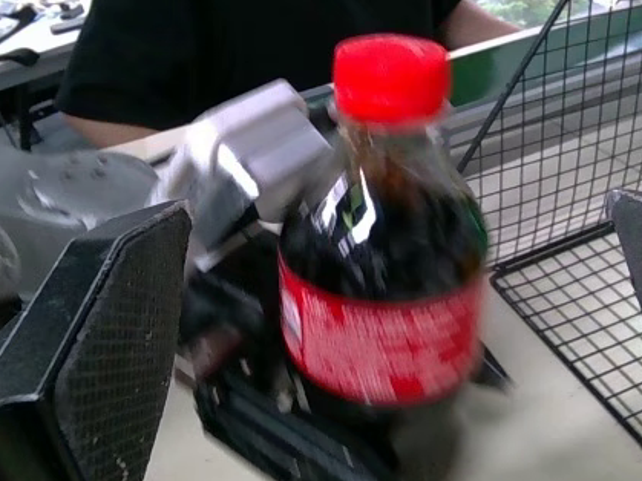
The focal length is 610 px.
### If the photo is revealed on screen with an upward wipe, which of the red cap seen at (391, 77) or the bottle seen at (385, 242) shows up first?
the bottle

### Sliding a ruler held flat across the picture from its bottom edge upward, which of the bottle seen at (385, 242) or the red cap seen at (391, 77) does the ruler reach first?
the bottle

